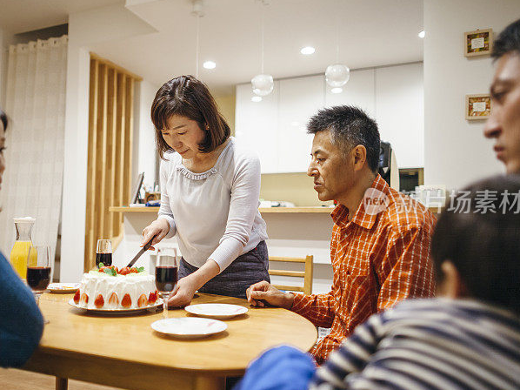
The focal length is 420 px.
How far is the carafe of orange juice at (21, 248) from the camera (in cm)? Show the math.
Endpoints: (30, 216), (23, 280)
Real size: about 22.6 cm
Size in the image = sqrt((30 - 23)^2 + (280 - 216)^2) = 64 px
Depth = focal length * real size / size in the image = 420 * 22.6 / 64 = 148.3 cm
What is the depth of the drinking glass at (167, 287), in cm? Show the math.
Endpoints: (166, 247), (166, 318)
Real size: about 20.8 cm
Size in the image = 318 - 247 = 71 px
Depth = focal length * real size / size in the image = 420 * 20.8 / 71 = 123.0 cm
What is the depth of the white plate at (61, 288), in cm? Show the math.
Endpoints: (47, 288), (79, 287)
Real size: about 12.0 cm
Size in the image = sqrt((79 - 47)^2 + (288 - 287)^2) = 32 px
Depth = focal length * real size / size in the image = 420 * 12.0 / 32 = 157.5 cm
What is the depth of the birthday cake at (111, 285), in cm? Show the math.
Endpoints: (72, 299), (160, 299)
Real size: about 24.8 cm
Size in the image = 160 - 72 = 88 px
Depth = focal length * real size / size in the image = 420 * 24.8 / 88 = 118.4 cm
